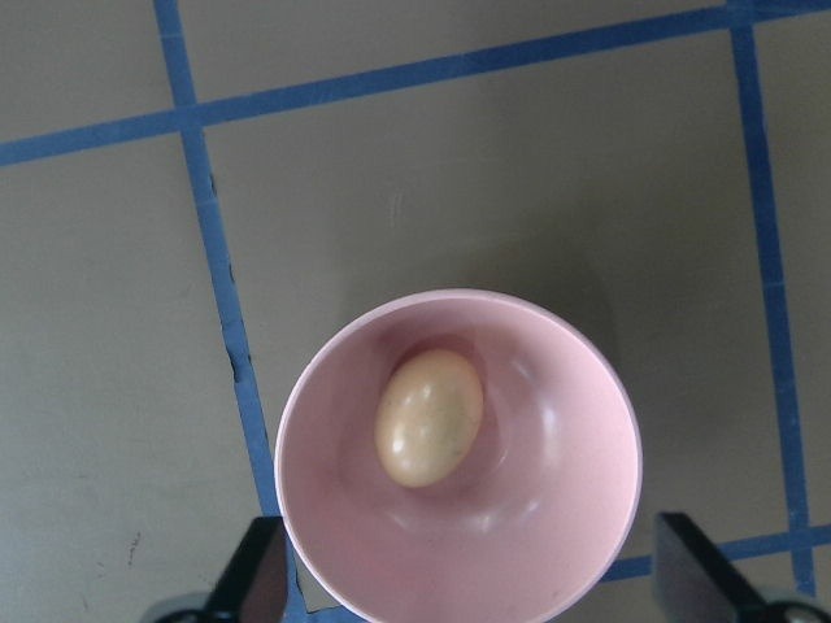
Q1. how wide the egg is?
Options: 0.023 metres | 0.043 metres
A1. 0.043 metres

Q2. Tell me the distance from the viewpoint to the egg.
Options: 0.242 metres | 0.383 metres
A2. 0.242 metres

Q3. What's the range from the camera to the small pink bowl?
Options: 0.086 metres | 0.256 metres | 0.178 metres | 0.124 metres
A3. 0.256 metres

